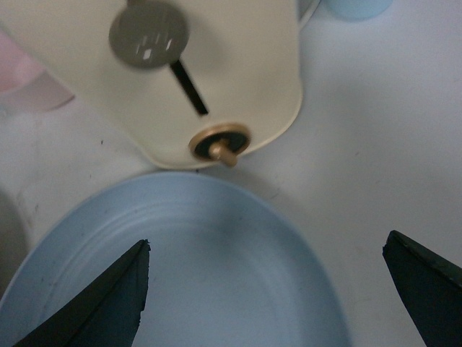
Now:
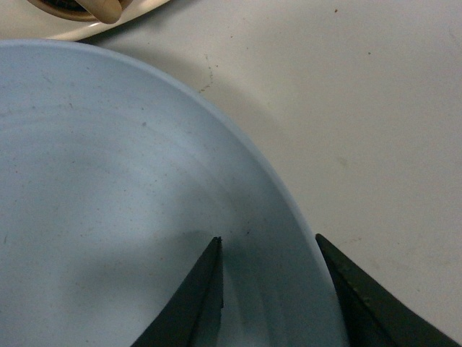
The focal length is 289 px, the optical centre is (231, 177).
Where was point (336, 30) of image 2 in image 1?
[356, 166]
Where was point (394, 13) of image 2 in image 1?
[393, 158]
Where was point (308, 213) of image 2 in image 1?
[336, 281]
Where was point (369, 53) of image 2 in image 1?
[377, 182]
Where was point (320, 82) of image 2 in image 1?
[346, 199]
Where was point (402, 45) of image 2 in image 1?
[398, 179]
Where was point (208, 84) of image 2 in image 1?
[276, 195]
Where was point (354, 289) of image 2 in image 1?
on the gripper
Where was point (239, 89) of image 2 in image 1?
[295, 199]
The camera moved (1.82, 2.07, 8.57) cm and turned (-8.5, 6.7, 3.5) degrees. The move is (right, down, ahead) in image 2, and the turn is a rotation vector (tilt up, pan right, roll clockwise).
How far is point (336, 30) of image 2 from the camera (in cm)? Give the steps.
Same point in image 1: (356, 166)
Lens distortion: small
Corrected for the turn = (356, 166) rotated by (8.5, -6.7, -3.5) degrees = (317, 117)
Parallax in y = 117 - 30 = 87 px
Pixels from centre = 117 - 177 = -60 px
Depth = (focal length * move down - pixels from centre * move ahead) / parallax = (289 * 2.07 - (-60) * 8.57) / 87 = (598.23 - (-514.2)) / 87 = 1112.43 / 87 = 12.8 cm
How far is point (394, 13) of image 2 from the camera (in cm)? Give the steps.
Same point in image 1: (393, 158)
Lens distortion: small
Corrected for the turn = (393, 158) rotated by (8.5, -6.7, -3.5) degrees = (352, 108)
Parallax in y = 108 - 13 = 95 px
Pixels from centre = 108 - 177 = -69 px
Depth = (focal length * move down - pixels from centre * move ahead) / parallax = (289 * 2.07 - (-69) * 8.57) / 95 = (598.23 - (-591.33)) / 95 = 1189.56 / 95 = 12.5 cm
